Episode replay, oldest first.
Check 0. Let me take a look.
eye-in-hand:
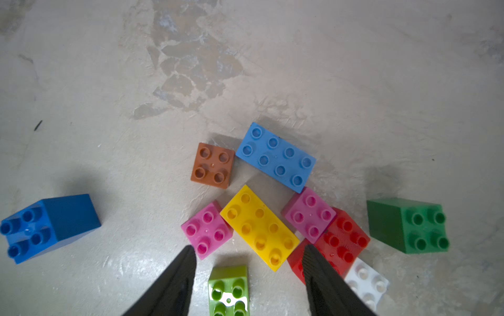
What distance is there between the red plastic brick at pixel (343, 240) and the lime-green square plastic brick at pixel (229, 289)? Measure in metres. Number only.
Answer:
0.103
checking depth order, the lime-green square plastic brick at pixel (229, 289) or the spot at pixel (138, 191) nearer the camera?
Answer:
lime-green square plastic brick at pixel (229, 289)
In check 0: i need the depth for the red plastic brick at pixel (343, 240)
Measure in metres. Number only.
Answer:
0.151
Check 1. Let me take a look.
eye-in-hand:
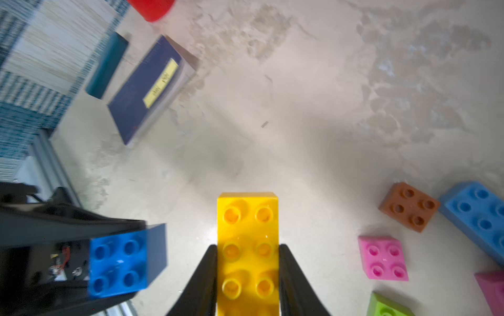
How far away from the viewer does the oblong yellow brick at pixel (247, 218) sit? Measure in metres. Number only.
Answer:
0.087
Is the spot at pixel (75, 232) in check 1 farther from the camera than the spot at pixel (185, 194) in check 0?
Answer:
no
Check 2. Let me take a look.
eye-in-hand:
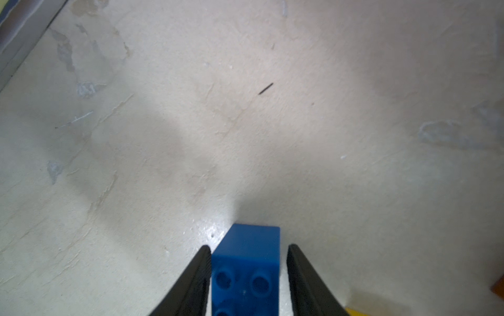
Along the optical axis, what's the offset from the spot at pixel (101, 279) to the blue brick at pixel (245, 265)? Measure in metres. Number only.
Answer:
-0.061
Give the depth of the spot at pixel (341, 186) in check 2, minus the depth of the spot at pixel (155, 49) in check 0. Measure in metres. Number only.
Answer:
-0.075
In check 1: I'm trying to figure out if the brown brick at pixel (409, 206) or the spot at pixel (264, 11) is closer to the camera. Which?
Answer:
brown brick at pixel (409, 206)
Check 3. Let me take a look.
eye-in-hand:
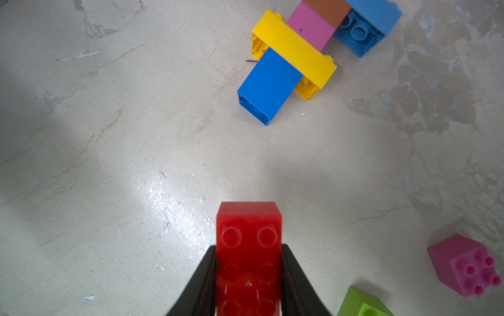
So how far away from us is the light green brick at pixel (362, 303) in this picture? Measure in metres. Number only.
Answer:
0.145
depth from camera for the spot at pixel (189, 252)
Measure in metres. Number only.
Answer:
0.160
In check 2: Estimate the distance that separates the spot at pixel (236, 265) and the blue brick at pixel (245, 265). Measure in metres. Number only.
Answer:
0.004
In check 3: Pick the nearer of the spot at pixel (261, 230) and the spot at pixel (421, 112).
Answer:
spot at pixel (261, 230)
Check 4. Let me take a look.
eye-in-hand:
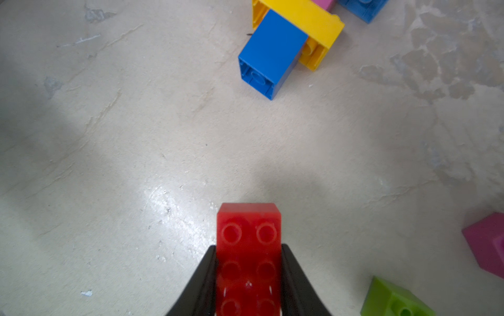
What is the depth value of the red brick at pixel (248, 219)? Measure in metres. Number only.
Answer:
0.087
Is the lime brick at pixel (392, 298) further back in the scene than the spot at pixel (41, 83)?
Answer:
no
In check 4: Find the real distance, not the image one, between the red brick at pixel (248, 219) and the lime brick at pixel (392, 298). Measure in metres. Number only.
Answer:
0.126
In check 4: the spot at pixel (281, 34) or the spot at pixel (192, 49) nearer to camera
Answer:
spot at pixel (281, 34)
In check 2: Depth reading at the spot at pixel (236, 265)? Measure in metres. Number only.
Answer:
0.080
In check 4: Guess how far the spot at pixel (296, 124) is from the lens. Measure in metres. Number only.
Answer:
0.148
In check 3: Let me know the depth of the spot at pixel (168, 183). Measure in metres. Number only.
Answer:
0.159
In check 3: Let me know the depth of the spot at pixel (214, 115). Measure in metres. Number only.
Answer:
0.159
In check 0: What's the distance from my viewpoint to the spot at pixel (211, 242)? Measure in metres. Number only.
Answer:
0.148
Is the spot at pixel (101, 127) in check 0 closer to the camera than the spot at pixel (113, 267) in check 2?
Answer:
no
